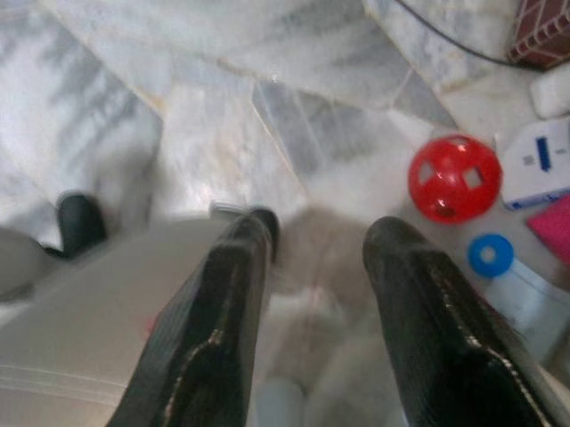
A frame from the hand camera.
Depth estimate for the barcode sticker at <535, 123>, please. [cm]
no barcode sticker visible
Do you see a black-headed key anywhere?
no
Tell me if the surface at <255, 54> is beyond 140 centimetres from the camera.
no
